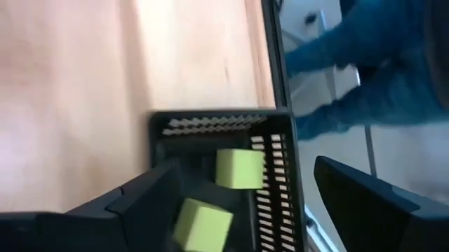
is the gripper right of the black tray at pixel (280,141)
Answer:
no
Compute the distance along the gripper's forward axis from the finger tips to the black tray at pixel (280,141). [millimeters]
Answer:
about 74 mm
